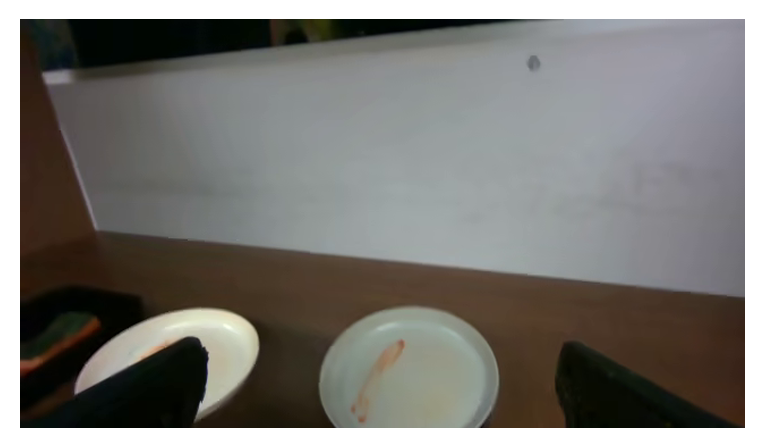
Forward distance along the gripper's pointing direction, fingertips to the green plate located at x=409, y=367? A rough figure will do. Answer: 24 cm
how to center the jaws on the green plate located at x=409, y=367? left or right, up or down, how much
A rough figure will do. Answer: Right: 3 cm, down: 26 cm
